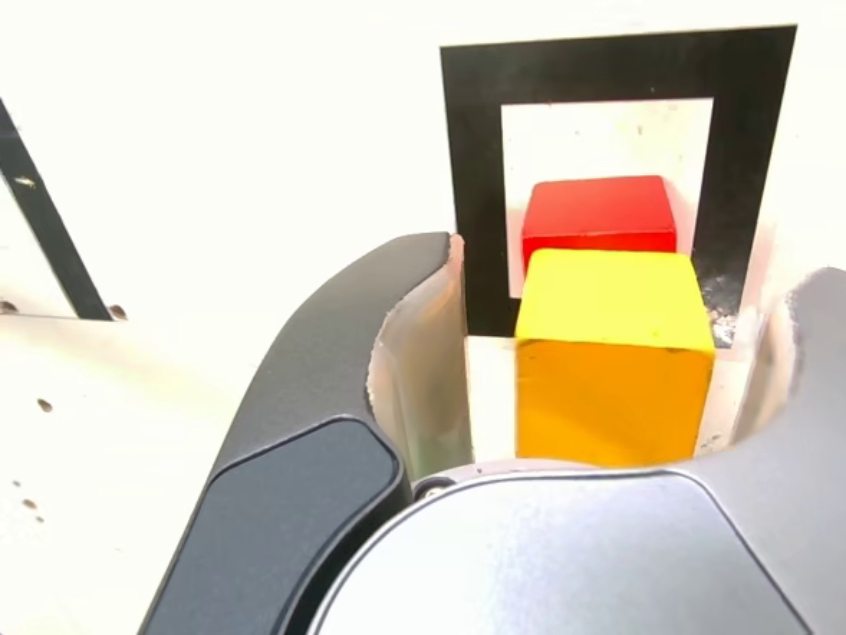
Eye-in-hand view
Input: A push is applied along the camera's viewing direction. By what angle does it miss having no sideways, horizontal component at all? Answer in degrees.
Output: 38
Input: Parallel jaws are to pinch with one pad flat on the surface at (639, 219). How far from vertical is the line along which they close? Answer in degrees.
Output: 90
